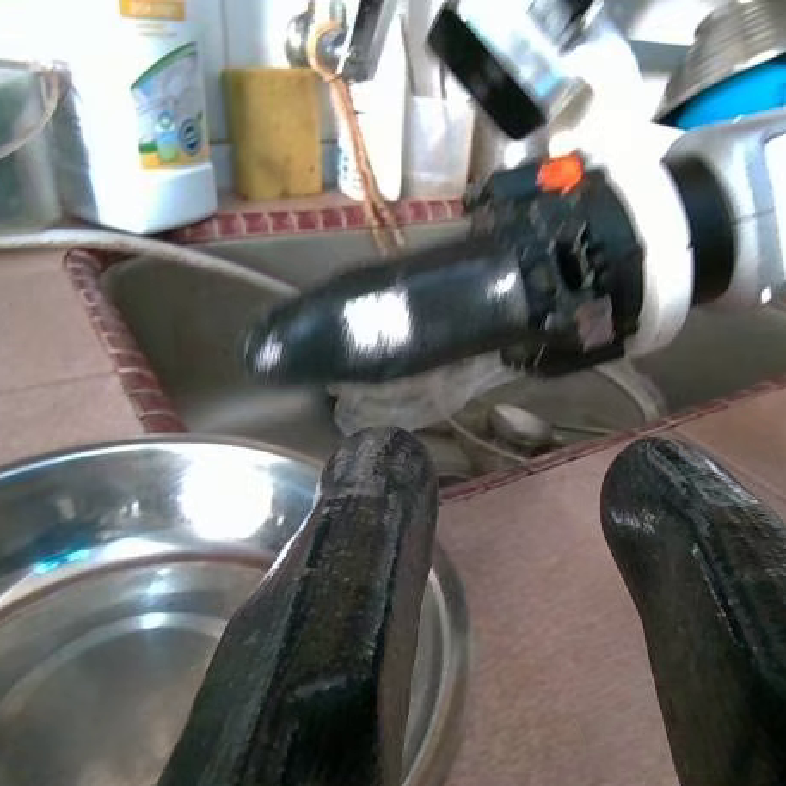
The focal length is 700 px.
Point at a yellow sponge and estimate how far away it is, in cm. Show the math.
Pixel: (272, 102)
Edges: (271, 67), (274, 196)
Span in the image = √((274 − 271)² + (196 − 67)²) = 129 px
Real span ≈ 8.9 cm
Distance = focal length × real span ÷ span in the image = 700 × 8.9 ÷ 129 = 48.3 cm
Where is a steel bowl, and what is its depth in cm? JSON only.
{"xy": [81, 575], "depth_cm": 17.8}
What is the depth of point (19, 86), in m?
0.36
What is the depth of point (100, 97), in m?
0.39
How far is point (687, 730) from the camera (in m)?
0.07
